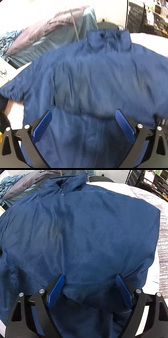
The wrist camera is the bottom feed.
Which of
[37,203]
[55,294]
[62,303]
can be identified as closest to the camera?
[55,294]

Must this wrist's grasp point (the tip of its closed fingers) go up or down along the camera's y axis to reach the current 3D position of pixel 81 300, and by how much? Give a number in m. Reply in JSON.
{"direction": "down", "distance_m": 0.031}

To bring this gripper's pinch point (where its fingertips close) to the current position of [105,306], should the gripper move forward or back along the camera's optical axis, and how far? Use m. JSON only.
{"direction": "back", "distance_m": 0.030}

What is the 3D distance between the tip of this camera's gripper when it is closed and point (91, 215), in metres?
0.107

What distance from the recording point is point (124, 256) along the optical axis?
0.111 m

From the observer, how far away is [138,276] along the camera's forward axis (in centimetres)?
9.8

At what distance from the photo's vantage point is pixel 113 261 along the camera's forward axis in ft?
0.365

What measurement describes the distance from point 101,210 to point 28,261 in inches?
6.78

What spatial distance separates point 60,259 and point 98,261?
2.35 inches

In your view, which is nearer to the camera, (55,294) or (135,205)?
(55,294)

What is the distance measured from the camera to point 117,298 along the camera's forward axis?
9.8 cm

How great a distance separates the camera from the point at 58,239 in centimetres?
13.3

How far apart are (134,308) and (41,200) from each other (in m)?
0.302

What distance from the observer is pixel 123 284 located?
81 millimetres

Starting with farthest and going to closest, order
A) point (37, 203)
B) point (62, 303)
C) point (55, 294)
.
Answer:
point (37, 203)
point (62, 303)
point (55, 294)

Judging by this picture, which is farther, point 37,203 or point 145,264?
point 37,203

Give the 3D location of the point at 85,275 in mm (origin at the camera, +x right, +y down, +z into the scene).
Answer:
(2, 31, 112)

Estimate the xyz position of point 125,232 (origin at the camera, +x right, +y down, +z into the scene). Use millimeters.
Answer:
(70, -36, 116)

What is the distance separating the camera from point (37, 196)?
7.61 inches

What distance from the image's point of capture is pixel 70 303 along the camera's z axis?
0.111 metres

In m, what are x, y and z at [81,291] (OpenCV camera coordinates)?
(-0.004, 0.055, 0.108)

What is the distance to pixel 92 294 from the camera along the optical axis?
0.106m

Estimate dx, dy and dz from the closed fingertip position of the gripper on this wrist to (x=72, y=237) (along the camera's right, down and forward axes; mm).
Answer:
(-32, -66, 1)

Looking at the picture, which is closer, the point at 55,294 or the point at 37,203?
the point at 55,294

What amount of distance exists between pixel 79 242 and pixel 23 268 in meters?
0.130

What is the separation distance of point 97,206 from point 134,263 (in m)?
0.125
